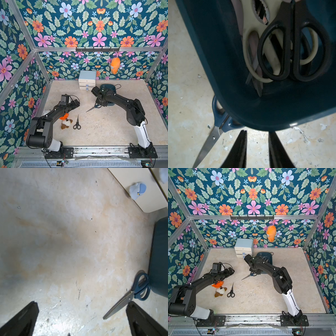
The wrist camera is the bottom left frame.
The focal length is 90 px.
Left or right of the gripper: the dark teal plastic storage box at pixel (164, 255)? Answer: Right.
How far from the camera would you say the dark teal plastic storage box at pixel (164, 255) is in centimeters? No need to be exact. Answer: 24 centimetres.
